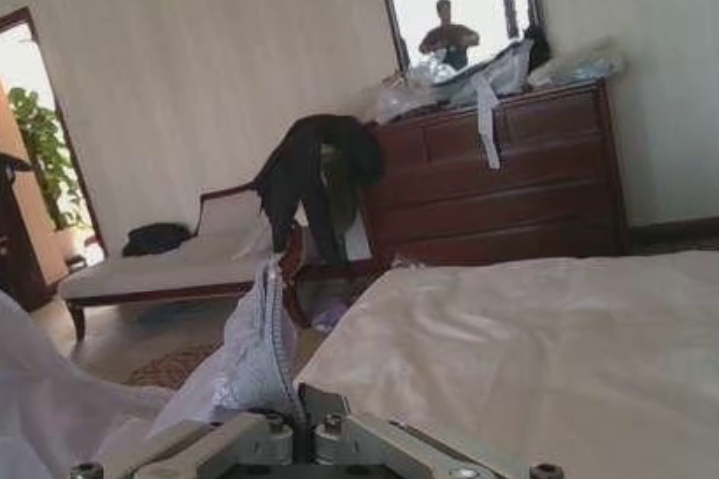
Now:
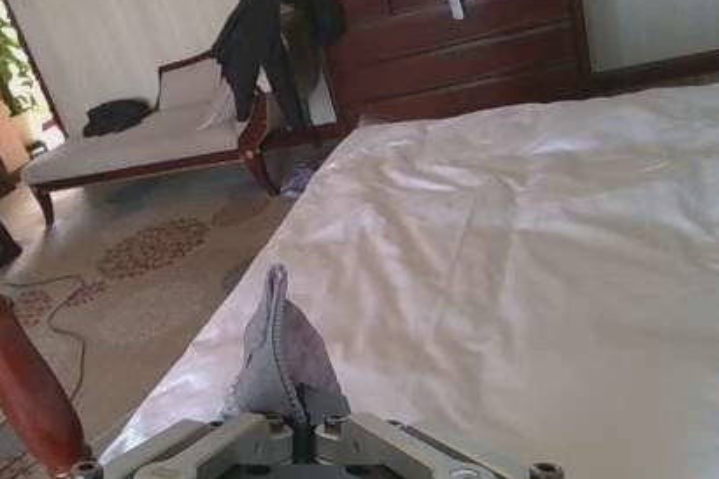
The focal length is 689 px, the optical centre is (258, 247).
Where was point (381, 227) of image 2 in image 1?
[409, 374]
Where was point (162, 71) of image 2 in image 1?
[204, 198]
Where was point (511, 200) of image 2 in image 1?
[542, 357]
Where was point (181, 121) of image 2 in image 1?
[218, 248]
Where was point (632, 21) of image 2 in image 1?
[668, 180]
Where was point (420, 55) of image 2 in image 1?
[455, 200]
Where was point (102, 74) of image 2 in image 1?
[147, 198]
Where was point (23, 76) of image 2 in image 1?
[72, 194]
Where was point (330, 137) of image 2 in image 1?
[364, 274]
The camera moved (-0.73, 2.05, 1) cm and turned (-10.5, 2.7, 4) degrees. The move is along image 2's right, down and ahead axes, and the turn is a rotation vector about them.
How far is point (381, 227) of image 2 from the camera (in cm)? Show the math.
Same point in image 1: (409, 374)
Lens distortion: small
With the camera's turn undone = (409, 374) rotated by (10.5, -2.7, -4) degrees = (377, 236)
Parallax in y = 236 - 227 = 9 px, too small to triangulate
Depth by eye ≈ 132.5 cm
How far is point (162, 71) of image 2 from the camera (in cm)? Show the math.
Same point in image 1: (204, 198)
Lens distortion: small
With the camera's turn undone = (204, 198) rotated by (10.5, -2.7, -4) degrees = (161, 73)
Parallax in y = 73 - 71 = 2 px, too small to triangulate
Depth by eye ≈ 423.3 cm
